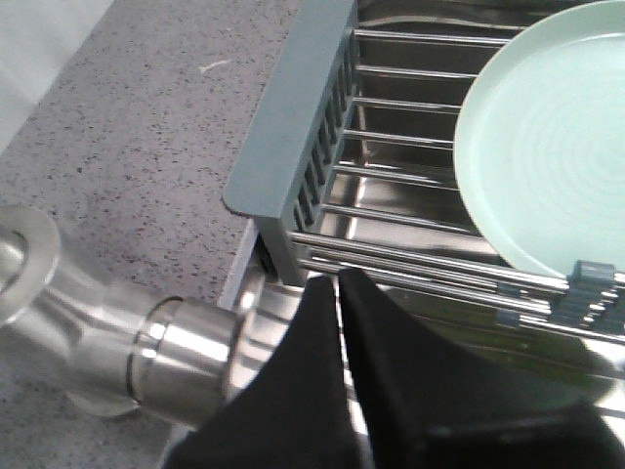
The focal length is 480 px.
The estimated depth of the spot at [113, 340] from the camera is 17 cm.
For the spot at [341, 117] versus the spot at [145, 446], closer to the camera is the spot at [145, 446].
As the crow flies, the spot at [145, 446] to the spot at [341, 117] is 23 cm.
Between the spot at [273, 417] and the spot at [556, 148], the one lying at greater depth is the spot at [556, 148].
From the lens, the spot at [152, 133] is about 31 cm away.
The distance separating the spot at [556, 148] and the spot at [176, 150] is roughly 23 cm.
